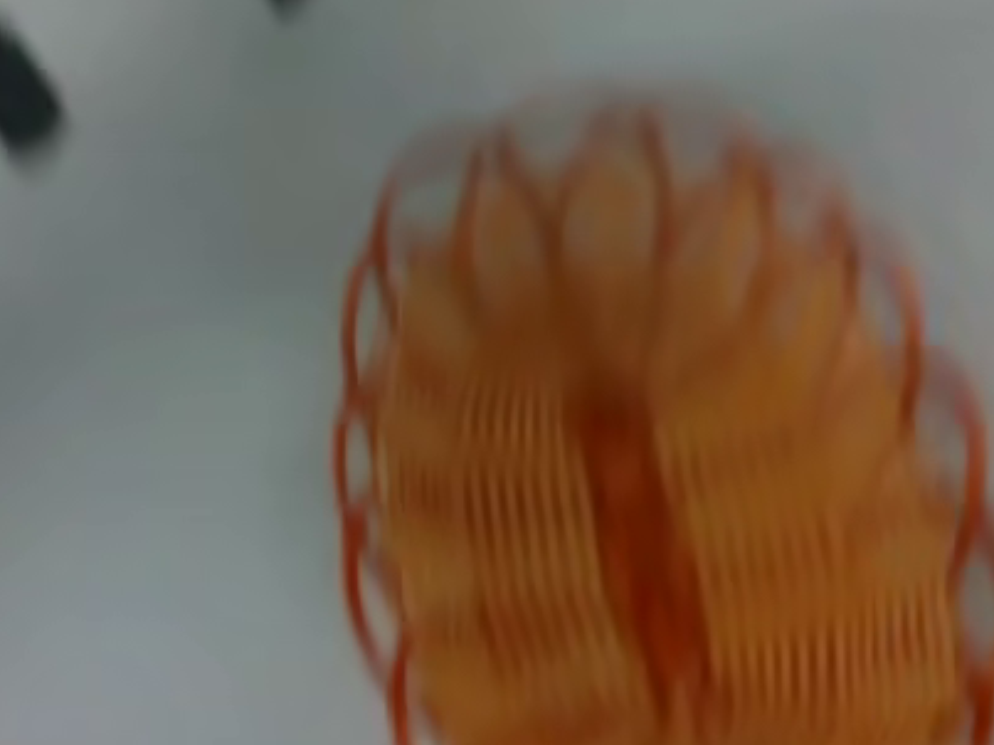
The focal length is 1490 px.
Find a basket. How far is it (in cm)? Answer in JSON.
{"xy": [672, 509], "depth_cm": 32.1}
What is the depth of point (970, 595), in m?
0.31
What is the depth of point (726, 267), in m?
0.34
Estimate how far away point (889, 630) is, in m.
0.30
